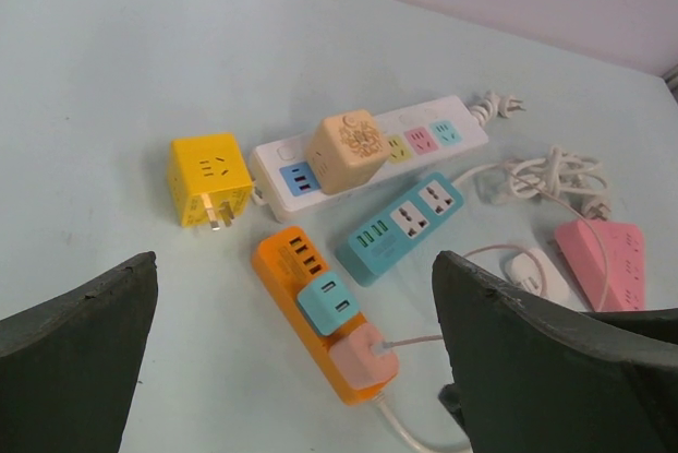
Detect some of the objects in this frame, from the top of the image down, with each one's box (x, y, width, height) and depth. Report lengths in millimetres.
white plug: [469, 91, 55, 37], 616 mm
white power strip: [249, 96, 239, 127], 544 mm
yellow plug adapter: [305, 109, 86, 86], 419 mm
yellow plug adapter: [167, 133, 86, 97], 397 mm
teal power strip: [335, 172, 128, 114], 451 mm
white plug: [580, 195, 32, 25], 592 mm
red power strip: [555, 220, 90, 91], 551 mm
orange power strip: [252, 226, 142, 180], 412 mm
teal plug adapter: [296, 271, 64, 65], 354 mm
pink plug: [329, 322, 70, 68], 348 mm

